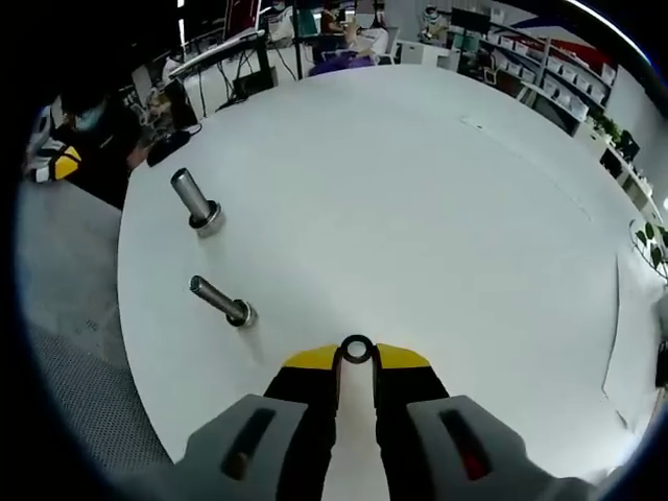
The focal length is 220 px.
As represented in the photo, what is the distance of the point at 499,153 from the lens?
263 mm

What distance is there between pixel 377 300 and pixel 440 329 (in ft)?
0.166

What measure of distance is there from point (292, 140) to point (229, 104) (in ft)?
1.140

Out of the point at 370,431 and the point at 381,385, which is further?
the point at 370,431

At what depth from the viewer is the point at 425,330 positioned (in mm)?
137

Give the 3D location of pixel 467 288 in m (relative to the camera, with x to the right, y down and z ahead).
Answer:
(0.093, 0.031, 0.152)

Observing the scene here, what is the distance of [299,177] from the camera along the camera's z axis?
22.4 cm

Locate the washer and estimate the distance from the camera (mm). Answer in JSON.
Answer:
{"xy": [356, 349], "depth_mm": 130}

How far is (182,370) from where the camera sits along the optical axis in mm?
117

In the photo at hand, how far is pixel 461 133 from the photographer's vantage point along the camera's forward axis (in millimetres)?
290

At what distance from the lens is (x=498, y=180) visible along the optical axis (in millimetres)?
225

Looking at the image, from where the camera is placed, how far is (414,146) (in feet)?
0.842

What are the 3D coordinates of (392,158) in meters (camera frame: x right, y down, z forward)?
(0.054, -0.108, 0.241)

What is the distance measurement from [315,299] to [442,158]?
22.7 cm

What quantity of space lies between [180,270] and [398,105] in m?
0.425

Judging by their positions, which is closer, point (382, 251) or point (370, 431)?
point (370, 431)

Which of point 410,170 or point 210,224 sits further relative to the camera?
point 410,170

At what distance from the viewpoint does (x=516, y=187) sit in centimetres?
22.0

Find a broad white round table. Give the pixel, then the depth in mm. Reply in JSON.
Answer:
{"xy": [438, 187], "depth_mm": 213}
